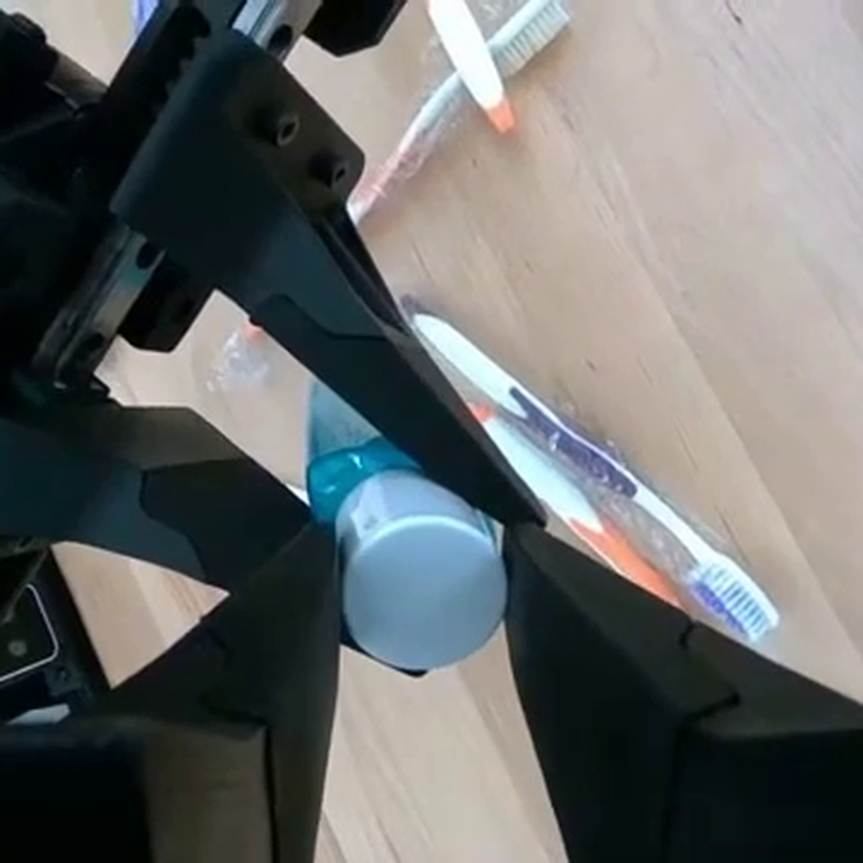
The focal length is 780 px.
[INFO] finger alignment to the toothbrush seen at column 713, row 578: right by 11.9 cm / down by 9.5 cm
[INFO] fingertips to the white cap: left by 0.1 cm / down by 0.1 cm / back by 0.5 cm
